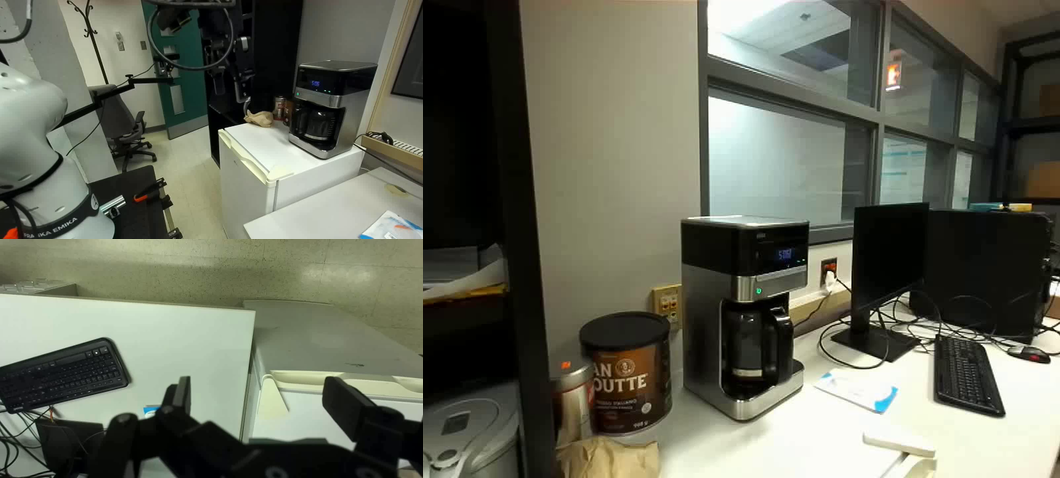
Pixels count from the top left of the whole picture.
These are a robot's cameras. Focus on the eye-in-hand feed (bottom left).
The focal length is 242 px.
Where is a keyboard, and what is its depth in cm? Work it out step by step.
Position in the image: (63, 375)
Opposite edges: (55, 351), (68, 401)
Size in the image = √((68 - 55)² + (401 - 351)²) = 52 px
Physical size ≈ 17.3 cm
Distance = focal length × physical size / size in the image = 242 × 17.3 / 52 = 80.5 cm
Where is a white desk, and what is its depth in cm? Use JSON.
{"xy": [185, 345], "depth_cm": 71.3}
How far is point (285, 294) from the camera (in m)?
1.397
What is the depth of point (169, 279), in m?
1.414
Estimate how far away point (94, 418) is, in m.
0.857
